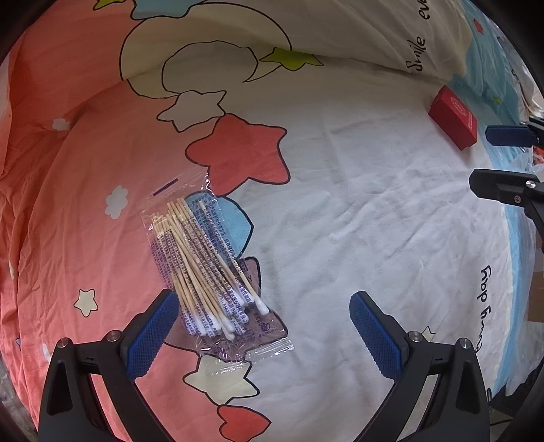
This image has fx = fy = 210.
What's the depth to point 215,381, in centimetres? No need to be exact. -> 12 centimetres
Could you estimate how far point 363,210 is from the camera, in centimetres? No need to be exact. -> 15 centimetres
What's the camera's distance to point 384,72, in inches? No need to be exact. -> 7 inches
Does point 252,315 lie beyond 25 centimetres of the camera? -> no
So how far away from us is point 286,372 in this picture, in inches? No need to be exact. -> 5 inches
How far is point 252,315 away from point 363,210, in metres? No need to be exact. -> 0.11 metres
